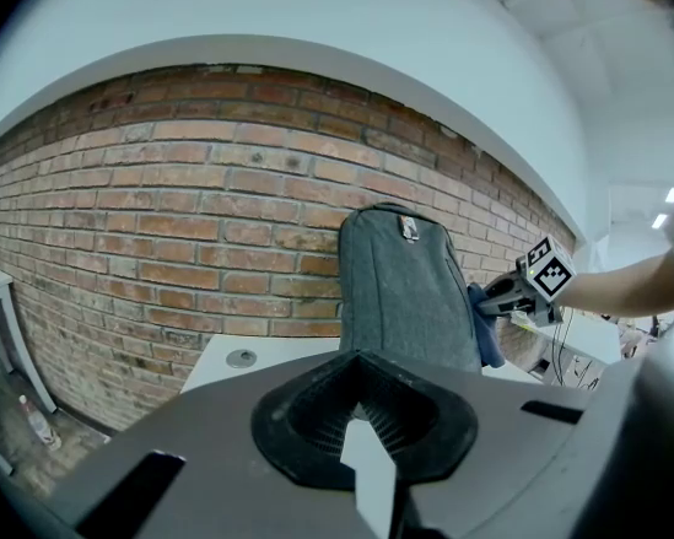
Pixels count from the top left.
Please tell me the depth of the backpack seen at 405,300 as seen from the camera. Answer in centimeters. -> 27.9
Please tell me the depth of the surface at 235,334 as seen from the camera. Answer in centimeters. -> 44.8
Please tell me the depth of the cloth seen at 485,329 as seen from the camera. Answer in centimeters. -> 29.3
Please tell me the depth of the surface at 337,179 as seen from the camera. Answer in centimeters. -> 42.5
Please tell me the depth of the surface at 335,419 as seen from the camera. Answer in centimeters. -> 8.6
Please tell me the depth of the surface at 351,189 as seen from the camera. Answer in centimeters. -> 43.8
